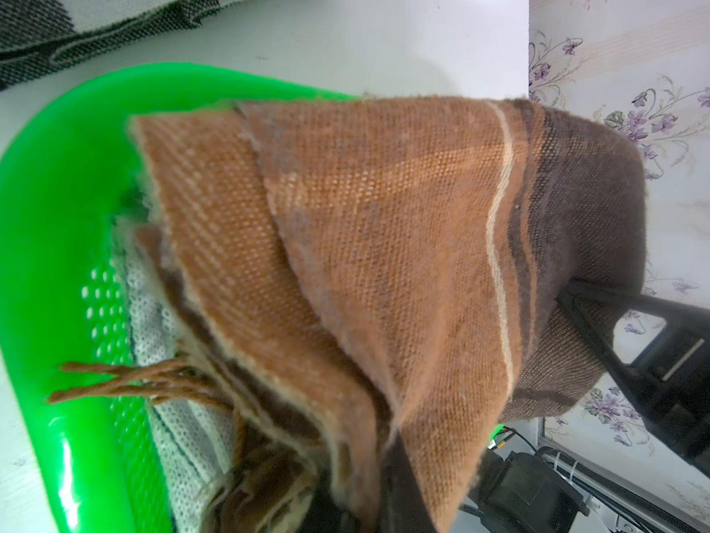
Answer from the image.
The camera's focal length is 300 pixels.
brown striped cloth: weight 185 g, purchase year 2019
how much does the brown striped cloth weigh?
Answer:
the brown striped cloth weighs 185 g.
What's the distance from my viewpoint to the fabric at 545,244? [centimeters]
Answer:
18.1
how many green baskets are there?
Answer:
just one
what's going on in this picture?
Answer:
a black gripper is by a brown striped cloth with a fringe, over a green plastic basket with more fabric in it, next to a wall with floral wallpaper.
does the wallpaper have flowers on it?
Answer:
yes, purple ones
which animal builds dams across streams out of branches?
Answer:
the beaver
